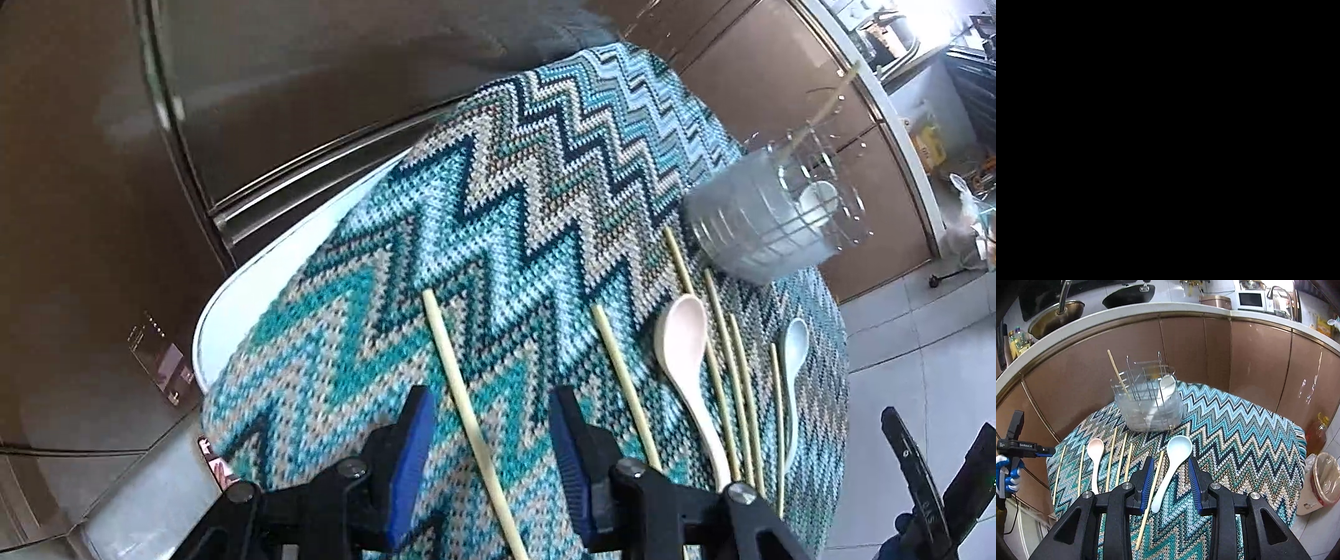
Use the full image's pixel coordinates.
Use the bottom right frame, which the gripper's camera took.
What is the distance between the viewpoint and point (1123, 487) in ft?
0.24

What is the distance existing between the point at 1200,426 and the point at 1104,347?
1.318 feet

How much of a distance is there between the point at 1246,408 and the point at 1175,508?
12.26 inches

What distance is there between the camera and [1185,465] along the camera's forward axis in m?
0.23

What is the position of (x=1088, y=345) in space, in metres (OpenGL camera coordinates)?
(-0.260, 0.247, -0.336)

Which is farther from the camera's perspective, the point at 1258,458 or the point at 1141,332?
the point at 1141,332

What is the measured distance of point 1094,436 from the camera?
1.113ft

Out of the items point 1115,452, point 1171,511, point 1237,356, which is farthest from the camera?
point 1237,356

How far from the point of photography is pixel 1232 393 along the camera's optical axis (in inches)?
40.71

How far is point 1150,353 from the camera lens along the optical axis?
495mm

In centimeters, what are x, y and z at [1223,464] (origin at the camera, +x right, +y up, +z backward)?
(10.0, -8.0, -22.0)

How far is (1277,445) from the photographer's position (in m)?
0.22

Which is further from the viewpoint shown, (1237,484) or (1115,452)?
(1115,452)

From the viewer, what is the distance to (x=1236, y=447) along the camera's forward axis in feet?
0.80

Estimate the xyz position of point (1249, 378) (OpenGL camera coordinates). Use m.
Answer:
(0.599, 0.312, -0.822)

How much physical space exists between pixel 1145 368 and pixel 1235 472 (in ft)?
1.59

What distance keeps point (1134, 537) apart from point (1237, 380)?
3.625ft

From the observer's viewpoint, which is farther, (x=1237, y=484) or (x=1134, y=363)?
(x=1134, y=363)

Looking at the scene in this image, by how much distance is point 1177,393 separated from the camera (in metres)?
0.28

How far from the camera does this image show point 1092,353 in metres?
0.36

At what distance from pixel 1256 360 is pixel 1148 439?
2.901 ft

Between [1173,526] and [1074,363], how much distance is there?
0.50 meters

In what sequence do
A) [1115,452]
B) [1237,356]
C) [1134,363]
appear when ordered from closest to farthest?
[1115,452] → [1134,363] → [1237,356]
